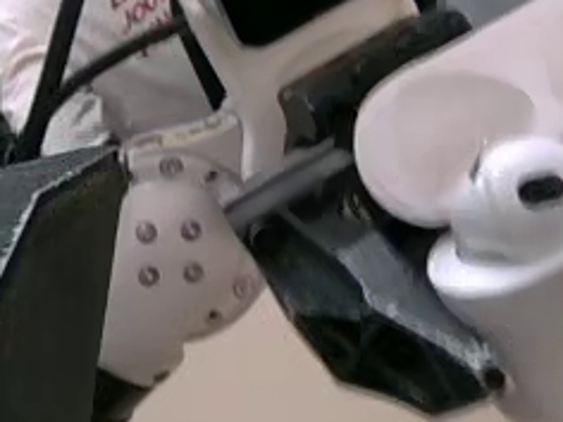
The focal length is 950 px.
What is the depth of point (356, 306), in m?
0.135
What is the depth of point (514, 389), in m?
0.119
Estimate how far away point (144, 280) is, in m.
0.259
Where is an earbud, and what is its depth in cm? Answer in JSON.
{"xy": [526, 203], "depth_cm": 11.3}
